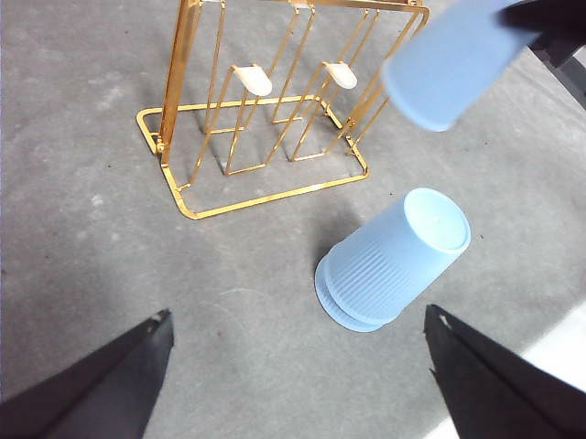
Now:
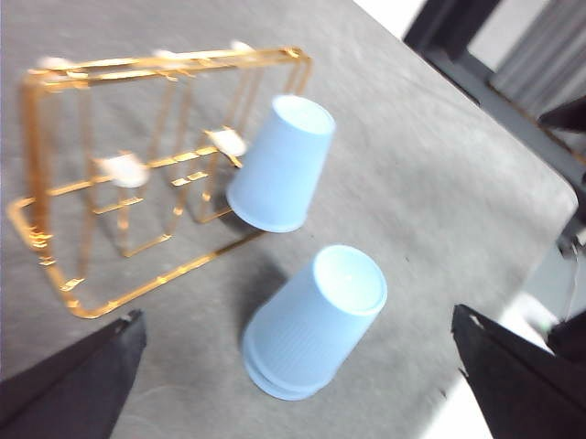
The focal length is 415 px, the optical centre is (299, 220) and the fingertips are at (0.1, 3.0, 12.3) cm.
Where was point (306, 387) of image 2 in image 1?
[370, 319]
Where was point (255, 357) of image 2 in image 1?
[327, 282]
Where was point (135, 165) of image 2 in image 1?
[265, 77]
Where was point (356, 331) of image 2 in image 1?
[434, 268]
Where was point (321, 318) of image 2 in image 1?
[404, 249]
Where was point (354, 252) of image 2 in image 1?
[442, 198]
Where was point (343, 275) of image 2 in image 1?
[430, 215]
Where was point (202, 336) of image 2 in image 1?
[283, 256]
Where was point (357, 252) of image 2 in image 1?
[445, 198]
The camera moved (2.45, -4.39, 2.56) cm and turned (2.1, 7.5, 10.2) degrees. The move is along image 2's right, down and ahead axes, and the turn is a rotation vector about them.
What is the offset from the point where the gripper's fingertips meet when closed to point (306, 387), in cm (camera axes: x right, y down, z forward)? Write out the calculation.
Same point in image 1: (370, 319)
Lens distortion: small
With the camera's turn undone = (370, 319) rotated by (-2.1, -7.5, -10.2) degrees = (333, 324)
Disparity in y = 324 - 387 = -63 px
Pixels from centre = 324 - 220 = 104 px
Depth = (focal length × move down - pixels from centre × move ahead) / disparity = (415 × (-4.39) - 104 × 2.56) / (-63) = (-1821.85 - 266.24) / (-63) = -2088.09 / (-63) = 33.1 cm
Right of the camera = (x - centre x) × depth / focal length = (306 - 299) × 33.1 / 415 = 0.6 cm
Down from the camera = (y - centre y) × depth / focal length = (387 - 220) × 33.1 / 415 = 13.3 cm
From the fingertips = (right, down, depth) - fingertips = (0.6, 13.3, 33.1) - (0.1, 3.0, 12.3) = (0.5, 10.3, 20.8) cm
Is that point where the fingertips would close? no
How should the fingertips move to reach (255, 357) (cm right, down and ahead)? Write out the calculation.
Same point in image 1: (327, 282)
Lens distortion: small
With the camera's turn undone = (327, 282) rotated by (-2.1, -7.5, -10.2) degrees = (285, 296)
Disparity in y = 296 - 357 = -61 px
Pixels from centre = 296 - 220 = 76 px
Depth = (focal length × move down - pixels from centre × move ahead) / disparity = (415 × (-4.39) - 76 × 2.56) / (-61) = (-1821.85 - 194.56) / (-61) = -2016.41 / (-61) = 33.1 cm
Right of the camera = (x - centre x) × depth / focal length = (255 - 299) × 33.1 / 415 = -3.5 cm
Down from the camera = (y - centre y) × depth / focal length = (357 - 220) × 33.1 / 415 = 10.9 cm
From the fingertips = (right, down, depth) - fingertips = (-3.5, 10.9, 33.1) - (0.1, 3.0, 12.3) = (-3.6, 7.9, 20.8) cm
Is that point where the fingertips would close? no
